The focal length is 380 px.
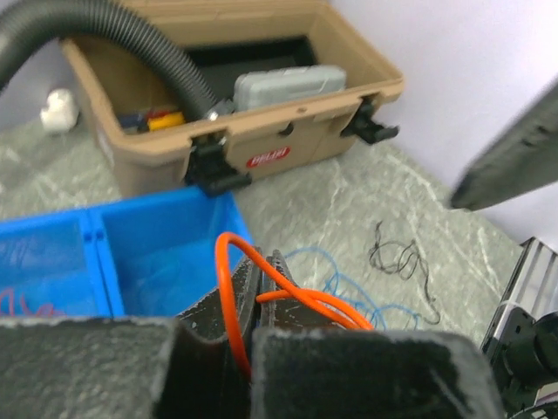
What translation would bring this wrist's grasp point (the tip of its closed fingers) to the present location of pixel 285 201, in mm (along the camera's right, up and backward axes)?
(15, 32, -457)

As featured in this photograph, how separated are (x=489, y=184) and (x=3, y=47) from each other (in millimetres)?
458

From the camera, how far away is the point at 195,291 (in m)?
0.478

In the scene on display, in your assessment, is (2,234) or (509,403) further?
(509,403)

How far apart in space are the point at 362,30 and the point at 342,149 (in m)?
0.250

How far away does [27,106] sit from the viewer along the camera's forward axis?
54.1 centimetres

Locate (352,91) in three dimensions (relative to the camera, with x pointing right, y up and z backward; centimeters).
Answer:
(10.3, 16.4, -52.2)

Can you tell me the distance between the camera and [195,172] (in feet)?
1.380

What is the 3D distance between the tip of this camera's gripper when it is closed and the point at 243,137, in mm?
304

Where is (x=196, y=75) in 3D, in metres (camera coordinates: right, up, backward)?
(-0.104, 0.170, -0.478)

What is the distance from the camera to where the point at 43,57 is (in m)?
0.518

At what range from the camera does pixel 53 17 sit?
1.273 ft

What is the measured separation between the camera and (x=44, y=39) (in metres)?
0.394

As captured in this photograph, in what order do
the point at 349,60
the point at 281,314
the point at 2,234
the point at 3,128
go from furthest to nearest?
the point at 349,60 → the point at 3,128 → the point at 2,234 → the point at 281,314

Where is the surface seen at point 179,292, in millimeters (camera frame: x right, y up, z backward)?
(-125, -104, -471)

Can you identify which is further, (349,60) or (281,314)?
(349,60)

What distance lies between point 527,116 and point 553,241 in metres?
0.781

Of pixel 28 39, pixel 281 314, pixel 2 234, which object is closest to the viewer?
pixel 281 314

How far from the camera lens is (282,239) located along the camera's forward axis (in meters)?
0.563

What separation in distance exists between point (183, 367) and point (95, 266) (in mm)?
352

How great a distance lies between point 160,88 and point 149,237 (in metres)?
0.265

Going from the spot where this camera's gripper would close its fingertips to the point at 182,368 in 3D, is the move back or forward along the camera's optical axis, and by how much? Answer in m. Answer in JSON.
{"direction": "back", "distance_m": 0.110}

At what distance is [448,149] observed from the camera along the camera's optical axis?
2.433ft

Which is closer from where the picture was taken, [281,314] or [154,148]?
[281,314]

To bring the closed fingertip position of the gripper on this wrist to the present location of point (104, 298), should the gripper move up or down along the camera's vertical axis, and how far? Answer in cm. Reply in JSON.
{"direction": "down", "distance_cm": 6.2}

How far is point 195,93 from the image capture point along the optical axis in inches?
18.98

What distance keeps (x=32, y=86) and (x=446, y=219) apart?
0.703m
